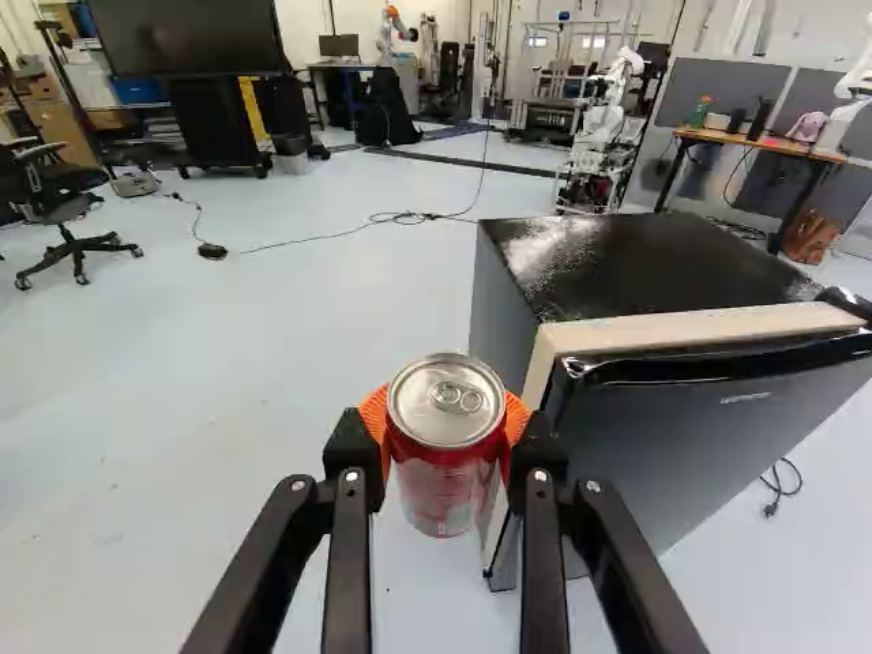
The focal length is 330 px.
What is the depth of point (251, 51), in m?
2.846
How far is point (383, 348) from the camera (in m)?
1.507
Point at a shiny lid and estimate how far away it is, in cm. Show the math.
Location: (446, 398)
Edges: (387, 401), (504, 401)
Size in pixels = 504 - 387 = 117 px
Real size ≈ 5.9 cm
Distance from the camera = focal length * real size / size in pixels = 330 * 5.9 / 117 = 16.6 cm
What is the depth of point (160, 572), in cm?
79.9
